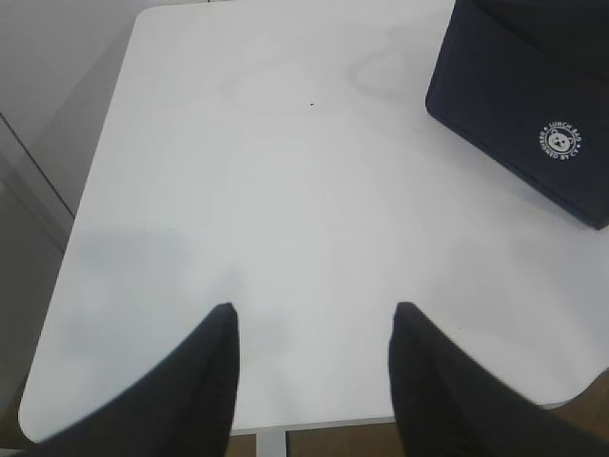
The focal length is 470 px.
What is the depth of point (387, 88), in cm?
50.1
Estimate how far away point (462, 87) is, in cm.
40.8
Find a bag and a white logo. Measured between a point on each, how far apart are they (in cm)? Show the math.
Bag: pixel (519, 86), depth: about 36.1 cm
White logo: pixel (559, 138), depth: about 35.6 cm
Difference in the image plane: about 4.9 cm
Depth difference = 36.1 - 35.6 = 0.5 cm
Distance = sqrt(difference in the image plane^2 + depth difference^2) = sqrt(4.9^2 + 0.5^2) = 4.9 cm
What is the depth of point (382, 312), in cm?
33.8
